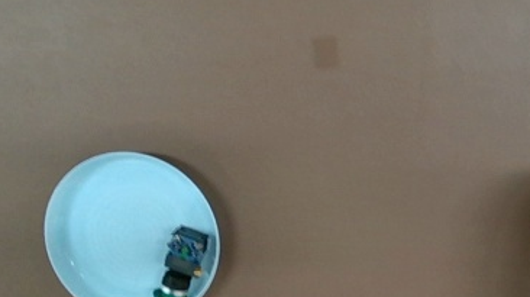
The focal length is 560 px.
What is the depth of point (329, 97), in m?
0.557
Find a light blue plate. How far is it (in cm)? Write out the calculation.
Pixel: (115, 209)
Endpoints: (45, 238), (219, 238)
Size in pixels = 219 - 45 = 174 px
Real size ≈ 18.3 cm
Depth = focal length × real size / size in pixels = 560 × 18.3 / 174 = 58.9 cm
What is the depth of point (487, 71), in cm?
54.3
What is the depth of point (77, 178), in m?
0.577
